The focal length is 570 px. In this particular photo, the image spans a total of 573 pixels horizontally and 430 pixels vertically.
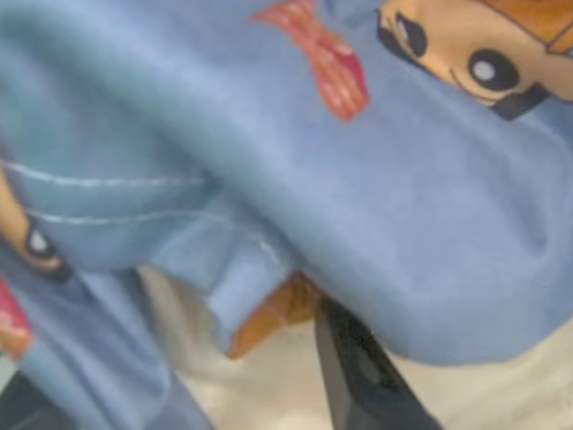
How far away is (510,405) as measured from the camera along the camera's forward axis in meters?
0.112

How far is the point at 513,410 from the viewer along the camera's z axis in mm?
113

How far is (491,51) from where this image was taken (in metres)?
0.087

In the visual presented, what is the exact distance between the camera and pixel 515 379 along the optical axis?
110mm

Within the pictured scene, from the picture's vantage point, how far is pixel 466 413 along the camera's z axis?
11.4 centimetres

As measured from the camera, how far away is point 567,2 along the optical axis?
84mm

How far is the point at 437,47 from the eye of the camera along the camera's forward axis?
0.088 metres

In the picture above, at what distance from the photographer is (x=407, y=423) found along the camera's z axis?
7.3cm
